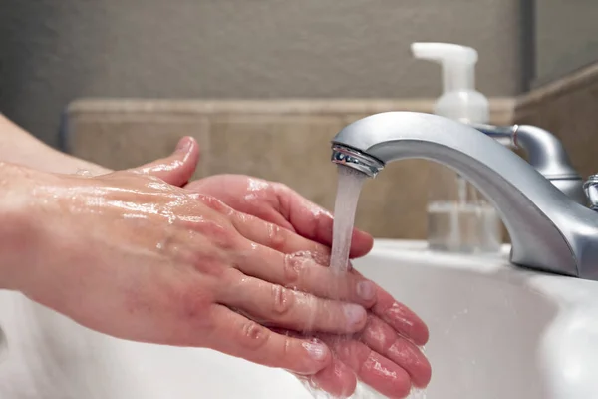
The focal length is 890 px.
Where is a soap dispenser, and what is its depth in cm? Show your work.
Location: (447, 187)
Endpoints: (448, 43), (466, 252)
Apparent size = √((466 - 448)² + (252 - 43)²) = 210 px
Physical size ≈ 16.5 cm
Distance = focal length · physical size / apparent size = 890 · 16.5 / 210 = 69.9 cm
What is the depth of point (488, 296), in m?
0.573
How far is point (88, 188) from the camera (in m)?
0.511
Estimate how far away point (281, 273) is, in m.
0.568
